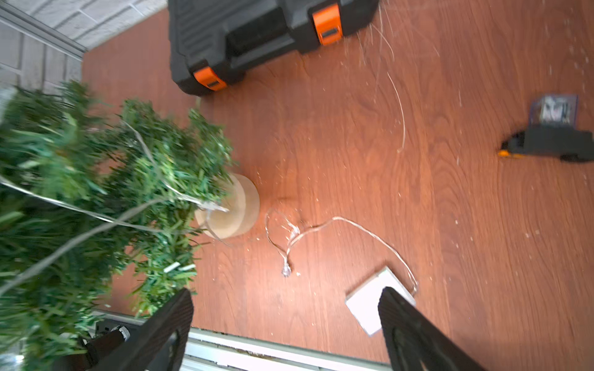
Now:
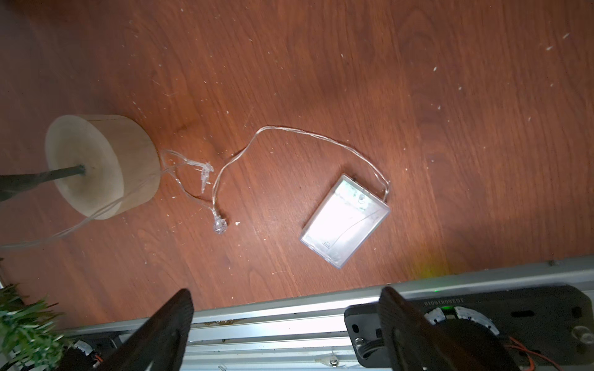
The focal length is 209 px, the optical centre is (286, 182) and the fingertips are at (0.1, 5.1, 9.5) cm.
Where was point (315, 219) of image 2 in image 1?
[358, 291]
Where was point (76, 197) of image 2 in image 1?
[205, 218]
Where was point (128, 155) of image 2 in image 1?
[248, 205]
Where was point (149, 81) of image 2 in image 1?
[273, 165]
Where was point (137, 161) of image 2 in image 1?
[251, 209]
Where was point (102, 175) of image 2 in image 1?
[231, 211]
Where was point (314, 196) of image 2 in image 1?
[361, 274]
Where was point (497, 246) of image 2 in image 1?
[495, 362]
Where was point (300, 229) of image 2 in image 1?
[344, 295]
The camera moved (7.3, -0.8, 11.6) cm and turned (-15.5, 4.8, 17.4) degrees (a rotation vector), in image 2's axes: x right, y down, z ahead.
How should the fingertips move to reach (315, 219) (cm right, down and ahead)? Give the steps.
Same point in image 1: (358, 291)
Lens distortion: small
Without the rotation = (358, 291) rotated by (15.5, -4.8, -17.4) degrees = (352, 205)
Disparity in x = 352 - 315 = 37 px
Pixels from centre = 352 - 286 = 66 px
Depth = (focal length * move right - pixels from centre * move ahead) / disparity = (209 * 7.3 - 66 * 11.6) / 37 = (1525.7 - 765.6) / 37 = 760.1 / 37 = 20.5 cm
Right of the camera: about 2.8 cm
Down from the camera: about 3.5 cm
Offset = (right, down, depth) - fingertips = (2.8, 3.5, 20.5) - (0.1, 5.1, 9.5) = (2.7, -1.6, 11.0) cm
Would the fingertips close on that exact spot? no
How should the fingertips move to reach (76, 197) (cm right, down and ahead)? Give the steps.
Same point in image 1: (205, 218)
Lens distortion: small
Without the rotation = (205, 218) rotated by (15.5, -4.8, -17.4) degrees = (193, 188)
Disparity in x = 193 - 76 = 117 px
Pixels from centre = 193 - 286 = -93 px
Depth = (focal length * move right - pixels from centre * move ahead) / disparity = (209 * 7.3 - (-93) * 11.6) / 117 = (1525.7 - (-1078.8)) / 117 = 2604.5 / 117 = 22.3 cm
Right of the camera = (x - centre x) * depth / focal length = (76 - 286) * 22.3 / 209 = -22.4 cm
Down from the camera = (y - centre y) * depth / focal length = (197 - 182) * 22.3 / 209 = 1.6 cm
Offset = (right, down, depth) - fingertips = (-22.4, 1.6, 22.3) - (0.1, 5.1, 9.5) = (-22.5, -3.5, 12.8) cm
Would the fingertips close on that exact spot? no
